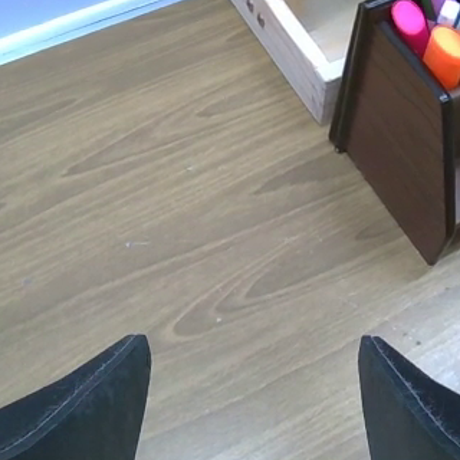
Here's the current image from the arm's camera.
[INFO] the orange highlighter at <447, 55> sideways distance from gripper (centimetres; positive means right): 10
[INFO] the pink cap at <408, 19> forward distance from tips along the approach axis (centimetres): 24
[INFO] sideways alignment to the pink cap at <408, 19> (centimetres; count right as positive): 8
[INFO] end effector to the orange highlighter at <447, 55> axial (centimetres): 21
